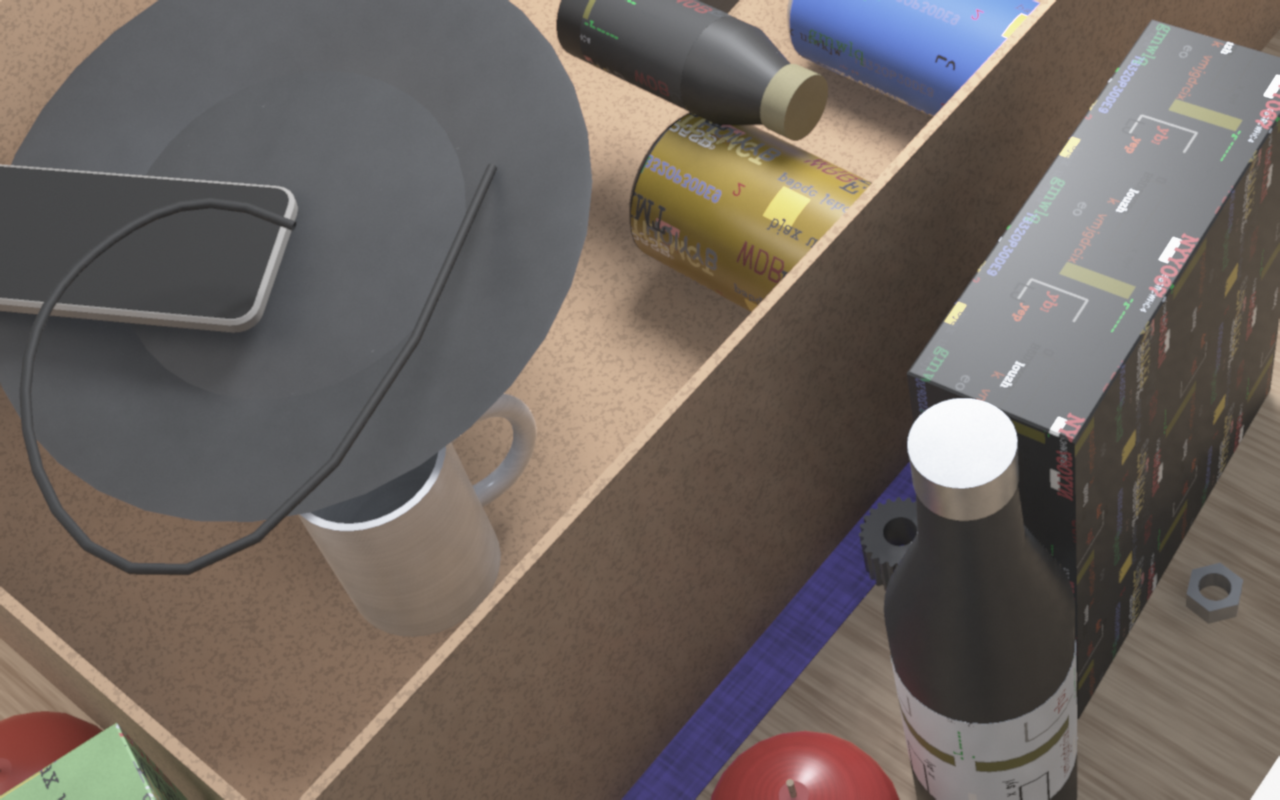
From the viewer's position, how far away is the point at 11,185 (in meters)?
0.815

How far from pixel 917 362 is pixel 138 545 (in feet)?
1.348

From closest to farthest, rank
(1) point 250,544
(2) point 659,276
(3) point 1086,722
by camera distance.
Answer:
(1) point 250,544 → (3) point 1086,722 → (2) point 659,276

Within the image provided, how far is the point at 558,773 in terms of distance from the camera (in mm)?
684

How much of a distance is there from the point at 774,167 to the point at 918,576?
0.929 feet

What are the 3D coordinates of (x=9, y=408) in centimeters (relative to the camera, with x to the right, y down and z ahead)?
(-30.5, 0.4, 91.4)

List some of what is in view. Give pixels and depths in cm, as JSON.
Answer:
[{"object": "bottle", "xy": [980, 623], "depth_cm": 56.8}, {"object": "plate", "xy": [355, 261], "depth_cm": 78.6}]

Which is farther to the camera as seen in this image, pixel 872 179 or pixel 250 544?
pixel 872 179

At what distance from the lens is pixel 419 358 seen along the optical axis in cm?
75.7

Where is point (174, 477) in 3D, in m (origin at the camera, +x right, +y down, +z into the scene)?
(-0.186, 0.031, 0.754)

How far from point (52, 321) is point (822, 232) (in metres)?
0.326

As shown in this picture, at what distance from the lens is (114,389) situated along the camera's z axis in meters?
0.780

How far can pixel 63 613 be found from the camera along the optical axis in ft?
2.745

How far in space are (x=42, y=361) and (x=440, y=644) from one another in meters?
0.204

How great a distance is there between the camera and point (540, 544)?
1.994ft

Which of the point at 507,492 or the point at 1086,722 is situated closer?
the point at 1086,722

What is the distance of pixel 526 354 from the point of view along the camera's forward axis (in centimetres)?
73.8

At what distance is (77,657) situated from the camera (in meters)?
0.617
